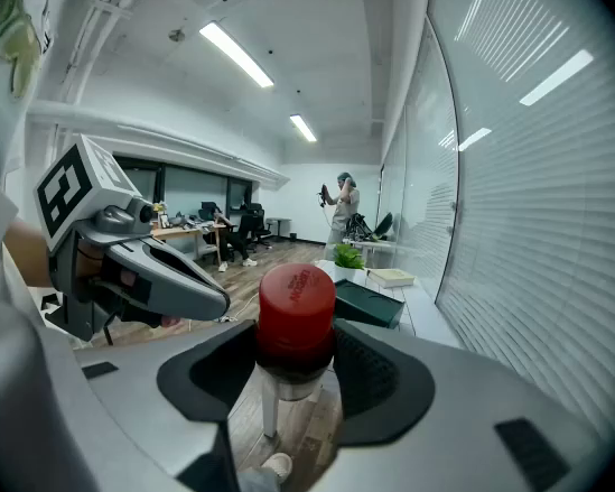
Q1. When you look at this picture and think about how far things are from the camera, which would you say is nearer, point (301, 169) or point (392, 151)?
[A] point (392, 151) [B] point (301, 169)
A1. A

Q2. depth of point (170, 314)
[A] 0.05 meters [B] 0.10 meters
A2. B

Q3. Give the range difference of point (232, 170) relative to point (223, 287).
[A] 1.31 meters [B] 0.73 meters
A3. A

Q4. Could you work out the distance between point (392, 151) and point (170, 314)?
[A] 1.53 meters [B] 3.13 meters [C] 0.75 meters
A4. B

